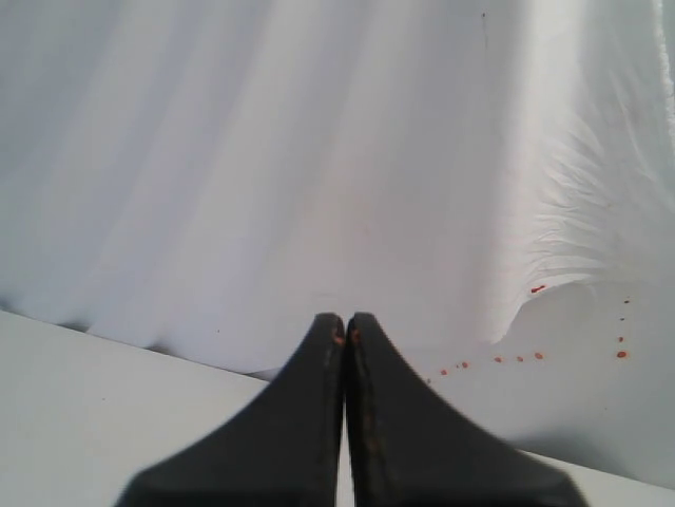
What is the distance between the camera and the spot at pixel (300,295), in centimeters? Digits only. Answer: 67.6
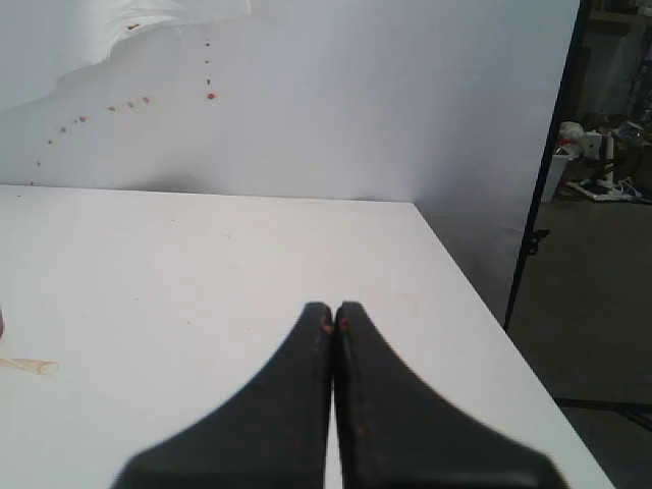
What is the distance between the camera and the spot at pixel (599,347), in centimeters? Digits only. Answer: 175.1
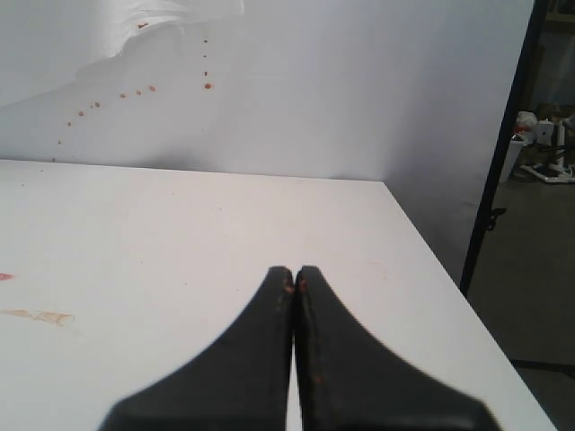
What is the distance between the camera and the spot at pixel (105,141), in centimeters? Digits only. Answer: 69.7
